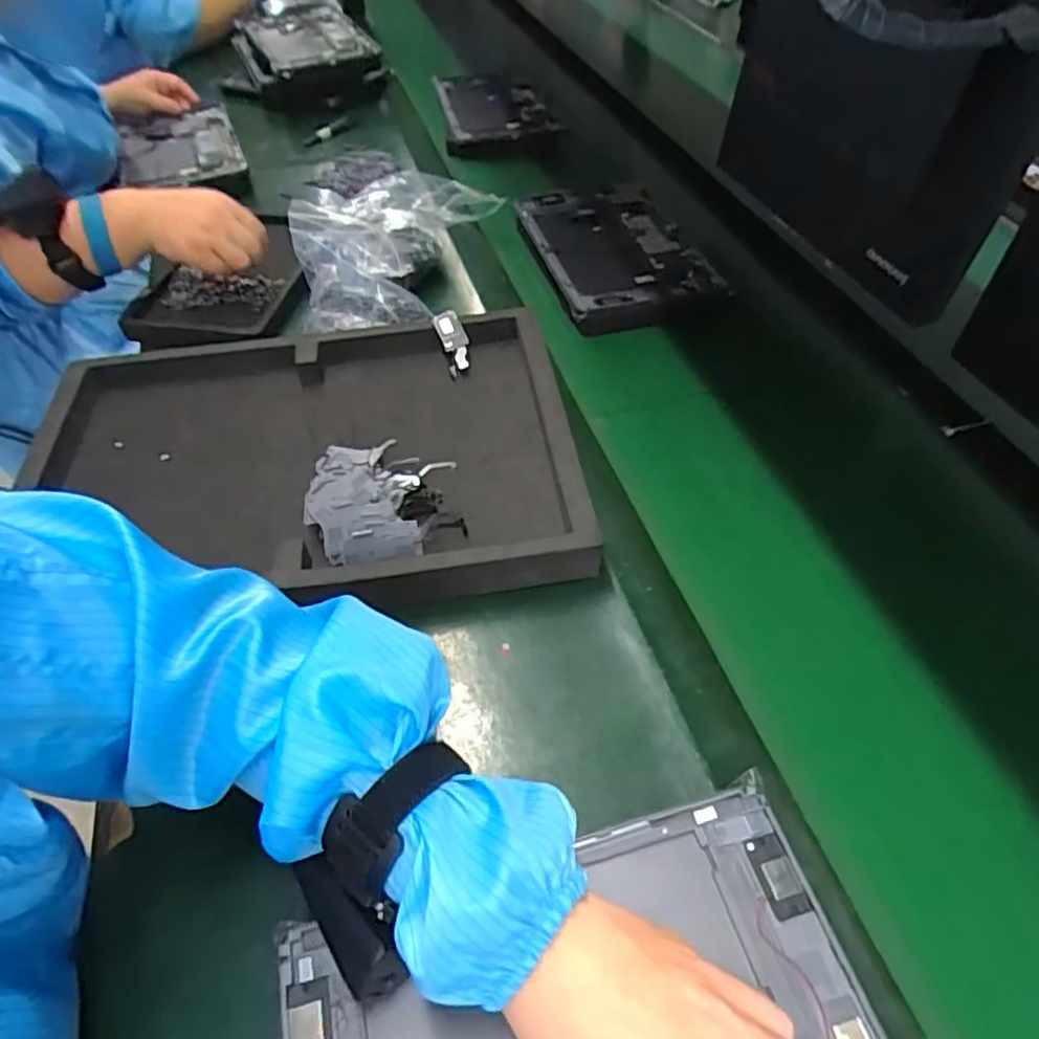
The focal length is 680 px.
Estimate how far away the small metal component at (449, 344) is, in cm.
61.9
